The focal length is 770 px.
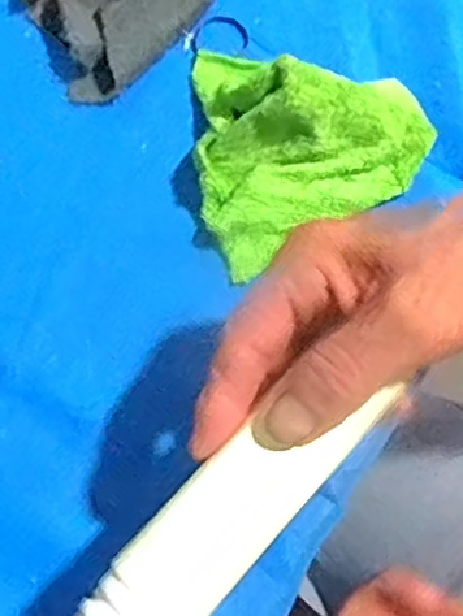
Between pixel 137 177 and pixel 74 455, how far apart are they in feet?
0.447

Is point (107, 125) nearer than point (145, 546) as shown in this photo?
No

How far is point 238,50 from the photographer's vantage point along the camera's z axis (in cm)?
40.2

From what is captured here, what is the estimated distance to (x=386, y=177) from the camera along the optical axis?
36.7 centimetres

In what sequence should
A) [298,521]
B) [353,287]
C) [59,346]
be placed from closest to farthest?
[353,287]
[298,521]
[59,346]

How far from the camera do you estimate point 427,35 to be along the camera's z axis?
389 mm

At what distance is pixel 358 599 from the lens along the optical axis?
0.984 feet

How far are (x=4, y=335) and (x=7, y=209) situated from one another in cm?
6.4

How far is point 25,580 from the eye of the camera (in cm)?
33.5

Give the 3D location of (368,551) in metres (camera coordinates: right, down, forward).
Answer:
(0.077, 0.136, 0.438)

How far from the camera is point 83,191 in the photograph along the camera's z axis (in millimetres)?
388

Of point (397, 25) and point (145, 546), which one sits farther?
point (397, 25)

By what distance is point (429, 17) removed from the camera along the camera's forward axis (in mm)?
392

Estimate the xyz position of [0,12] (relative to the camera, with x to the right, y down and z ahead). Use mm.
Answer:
(-124, -160, 420)

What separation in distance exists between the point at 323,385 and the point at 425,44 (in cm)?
22.5

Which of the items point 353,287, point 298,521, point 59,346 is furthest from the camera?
point 59,346

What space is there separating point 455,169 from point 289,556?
0.644ft

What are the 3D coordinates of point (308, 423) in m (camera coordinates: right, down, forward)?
(0.025, 0.037, 0.253)

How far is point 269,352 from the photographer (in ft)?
0.869

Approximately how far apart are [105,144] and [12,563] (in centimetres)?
19.9

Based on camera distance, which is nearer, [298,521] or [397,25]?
[298,521]

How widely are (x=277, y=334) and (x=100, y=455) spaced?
127 mm

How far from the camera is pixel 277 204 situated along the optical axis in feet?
1.190
